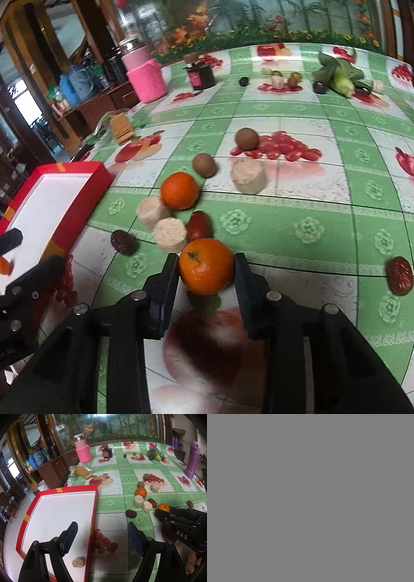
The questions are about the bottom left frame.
**Question:** Compare the depth of the red tray at <93, 507> and the pale round cake at <78, 562>; which is closer to the camera?
**Answer:** the pale round cake

**Question:** Can you tell how far the spot at pixel <88, 568> is from the camera? Answer in m.
**Answer:** about 0.11m

**Question:** Depth estimate for the spot at pixel <54, 442>, please. Answer in m.
**Answer:** about 0.93m

**Question:** Work out how far the spot at pixel <161, 534> is from the camera's viewpoint. Answer in m.
**Answer:** about 0.13m

**Question:** What distance is there between the red tray at <93, 507> and the pale round cake at <78, 562>? Answer in m.
**Answer:** about 0.12m

**Question:** Which one is closer to the lens, the spot at pixel <53, 448> or the spot at pixel <63, 550>, in this image?
**Answer:** the spot at pixel <63, 550>

**Question:** Find the depth of the spot at pixel <127, 514>. Answer in m.
**Answer:** about 0.17m

